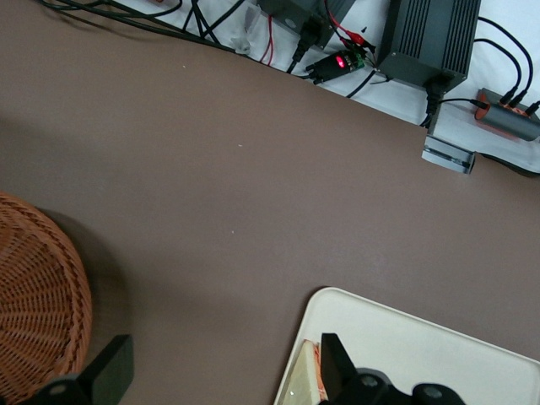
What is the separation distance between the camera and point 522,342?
47.3 centimetres

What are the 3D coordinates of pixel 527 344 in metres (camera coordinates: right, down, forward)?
(0.370, 0.200, 0.473)

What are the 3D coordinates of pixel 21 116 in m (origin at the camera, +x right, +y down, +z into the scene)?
(-0.323, -0.117, 0.419)

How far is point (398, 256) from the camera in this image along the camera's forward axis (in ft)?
1.525

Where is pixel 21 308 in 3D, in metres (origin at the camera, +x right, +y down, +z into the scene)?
(-0.292, 0.119, 0.380)

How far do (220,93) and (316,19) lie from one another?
0.161 metres

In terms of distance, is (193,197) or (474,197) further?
(474,197)

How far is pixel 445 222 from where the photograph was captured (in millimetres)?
480

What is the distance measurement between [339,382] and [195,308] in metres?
0.337

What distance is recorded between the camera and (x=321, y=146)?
468 millimetres

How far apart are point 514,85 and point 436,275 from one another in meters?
0.310

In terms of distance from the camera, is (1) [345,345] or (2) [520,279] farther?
(2) [520,279]

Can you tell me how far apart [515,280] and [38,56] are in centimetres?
74.1

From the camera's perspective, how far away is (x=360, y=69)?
0.494m

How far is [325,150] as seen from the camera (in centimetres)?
46.8

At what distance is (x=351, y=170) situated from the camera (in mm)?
470

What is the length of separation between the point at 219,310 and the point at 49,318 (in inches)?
7.80

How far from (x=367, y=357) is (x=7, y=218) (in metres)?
0.480

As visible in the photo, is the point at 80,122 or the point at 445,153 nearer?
the point at 80,122

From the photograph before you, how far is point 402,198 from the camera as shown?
47.6 centimetres

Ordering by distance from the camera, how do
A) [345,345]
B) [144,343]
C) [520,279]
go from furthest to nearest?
[520,279] > [345,345] > [144,343]

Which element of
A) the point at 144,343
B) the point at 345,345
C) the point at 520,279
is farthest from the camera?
the point at 520,279

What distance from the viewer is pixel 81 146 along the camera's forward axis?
424 millimetres
